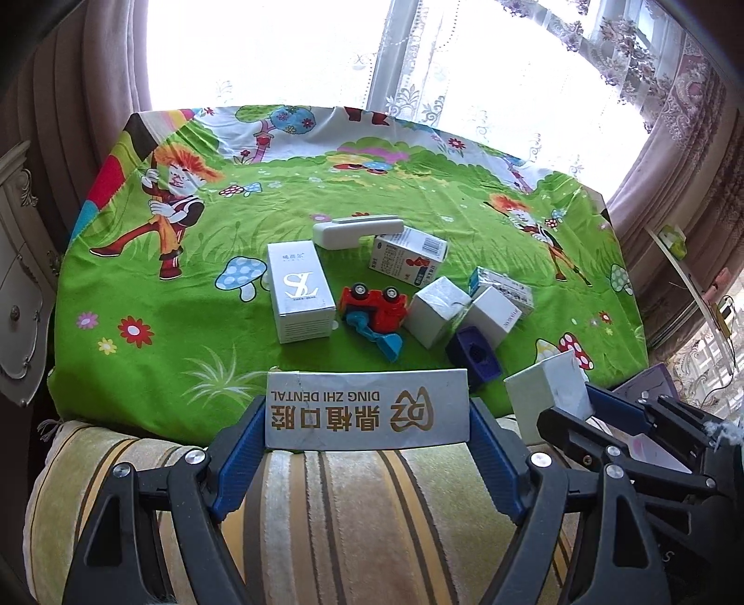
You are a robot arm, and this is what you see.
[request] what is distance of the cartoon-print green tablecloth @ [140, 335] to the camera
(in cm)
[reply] 18.9 centimeters
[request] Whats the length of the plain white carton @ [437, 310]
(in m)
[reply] 0.056 meters
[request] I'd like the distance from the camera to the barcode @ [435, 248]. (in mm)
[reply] 268 millimeters
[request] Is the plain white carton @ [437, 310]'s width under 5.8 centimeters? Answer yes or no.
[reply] Yes
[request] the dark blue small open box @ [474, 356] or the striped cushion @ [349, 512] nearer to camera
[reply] The striped cushion
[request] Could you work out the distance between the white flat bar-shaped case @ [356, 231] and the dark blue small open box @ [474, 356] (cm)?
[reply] 15.4 centimeters
